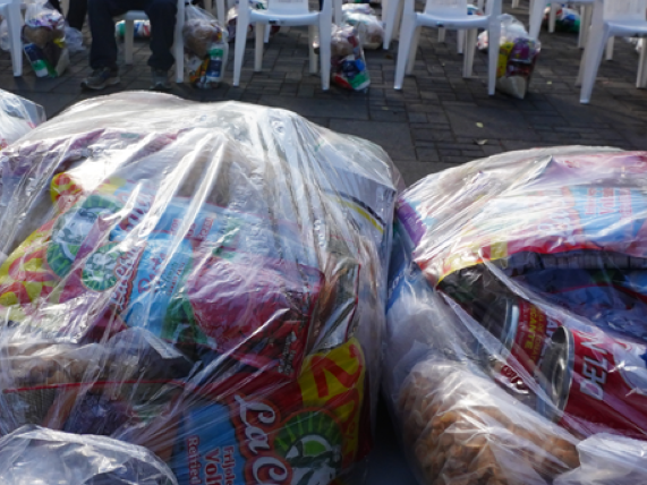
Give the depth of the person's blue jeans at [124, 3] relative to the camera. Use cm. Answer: 487.3 centimetres from the camera.
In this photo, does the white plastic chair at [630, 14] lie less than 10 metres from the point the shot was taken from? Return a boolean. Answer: True
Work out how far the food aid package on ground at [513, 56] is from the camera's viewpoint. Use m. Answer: Looks like 4.755 metres.
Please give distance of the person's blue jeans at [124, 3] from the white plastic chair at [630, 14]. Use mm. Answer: The distance is about 2528 millimetres.
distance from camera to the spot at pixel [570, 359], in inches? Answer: Approximately 81.9 inches.
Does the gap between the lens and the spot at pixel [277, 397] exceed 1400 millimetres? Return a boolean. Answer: True
